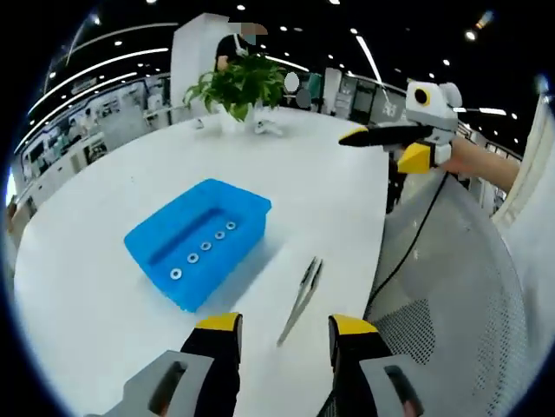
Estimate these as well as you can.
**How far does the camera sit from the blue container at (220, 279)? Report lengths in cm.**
It's about 19.7 centimetres away.

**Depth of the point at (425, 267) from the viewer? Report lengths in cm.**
Its depth is about 19.9 centimetres.

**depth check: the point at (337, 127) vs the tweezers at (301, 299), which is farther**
Looks like the point at (337, 127).

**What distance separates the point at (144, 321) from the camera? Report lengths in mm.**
It's 141 millimetres away.

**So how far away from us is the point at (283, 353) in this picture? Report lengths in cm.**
I'd estimate 15.1 centimetres.

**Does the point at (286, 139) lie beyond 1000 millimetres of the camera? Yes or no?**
no

